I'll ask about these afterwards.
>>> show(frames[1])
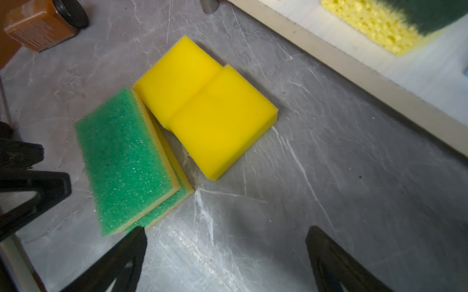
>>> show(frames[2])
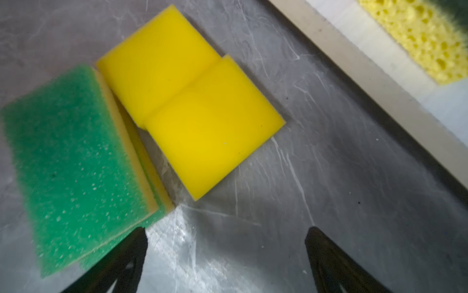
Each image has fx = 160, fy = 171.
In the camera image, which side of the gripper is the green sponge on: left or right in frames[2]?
Left.

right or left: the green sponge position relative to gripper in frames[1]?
Left.

